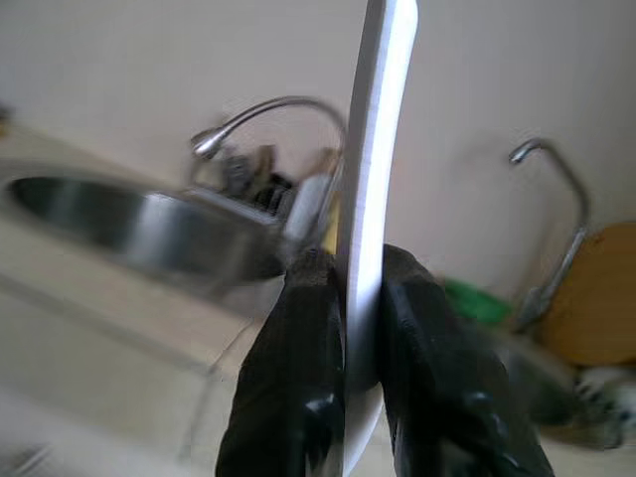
Is the thin white plate located at (376, 150) less than 3 cm away from where the picture was taken? -> Nope.
is the spot at (140, 323) more distant from the lens than the spot at (134, 112) -> Nope.
am i right that the spot at (175, 220) is further from camera than the spot at (192, 376) -> Yep.
How far back from the lens is the spot at (262, 335)? -> 6.6 cm.
is the spot at (467, 256) closer than 43 cm to the camera -> Nope.
How far off is the spot at (553, 82) from whoever took this picture? -> Estimated at 82.4 cm.
how far away is the spot at (134, 112) from the thin white plate located at (376, 150) -> About 92.1 cm.
Taking depth into account, what's the distance between the spot at (192, 376) and the spot at (262, 335)? -> I get 21.6 cm.
